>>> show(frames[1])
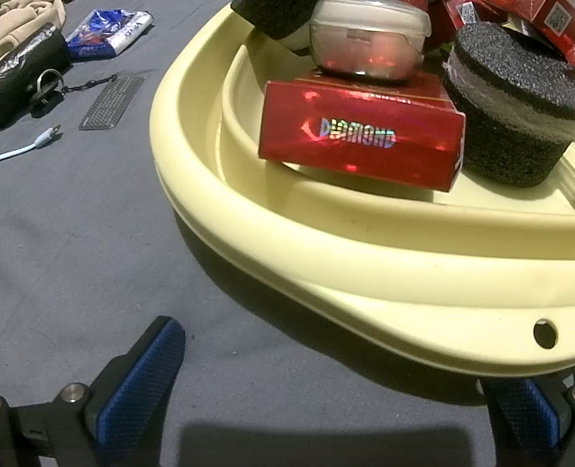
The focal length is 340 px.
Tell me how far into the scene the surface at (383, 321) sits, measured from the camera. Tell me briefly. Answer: Roughly 0.065 m from the viewpoint.
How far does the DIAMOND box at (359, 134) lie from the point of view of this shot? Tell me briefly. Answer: 0.078 m from the camera.
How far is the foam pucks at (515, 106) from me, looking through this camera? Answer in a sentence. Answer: It's about 0.087 m away.
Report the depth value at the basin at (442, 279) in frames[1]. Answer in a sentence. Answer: The depth is 0.063 m.
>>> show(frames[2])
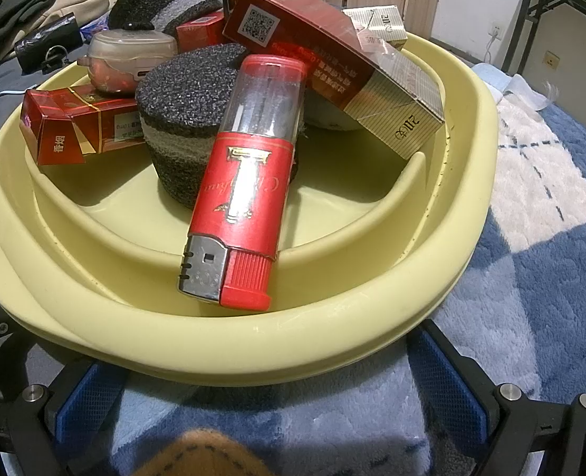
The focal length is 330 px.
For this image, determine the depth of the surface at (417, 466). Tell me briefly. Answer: Roughly 0.074 m.
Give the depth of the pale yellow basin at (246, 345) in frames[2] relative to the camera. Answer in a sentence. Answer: It's 0.061 m away.
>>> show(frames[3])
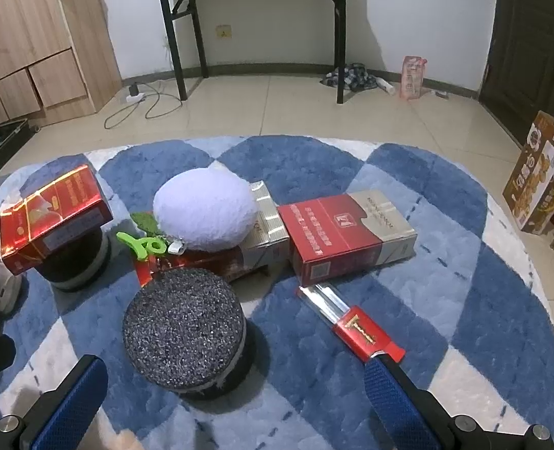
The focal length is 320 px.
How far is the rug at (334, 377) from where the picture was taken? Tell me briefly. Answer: Estimated at 0.182 m.
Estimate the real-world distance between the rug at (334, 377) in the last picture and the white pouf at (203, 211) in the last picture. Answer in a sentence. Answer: My estimate is 0.129 m.
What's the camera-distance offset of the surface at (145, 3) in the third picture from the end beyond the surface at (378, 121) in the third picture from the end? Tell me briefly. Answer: Looks like 0.185 m.
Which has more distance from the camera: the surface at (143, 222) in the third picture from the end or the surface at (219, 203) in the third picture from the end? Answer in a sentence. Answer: That would be the surface at (143, 222) in the third picture from the end.
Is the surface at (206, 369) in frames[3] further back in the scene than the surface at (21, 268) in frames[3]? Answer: Nope.
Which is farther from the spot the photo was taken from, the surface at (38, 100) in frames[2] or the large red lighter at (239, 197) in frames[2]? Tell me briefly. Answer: Looks like the surface at (38, 100) in frames[2].
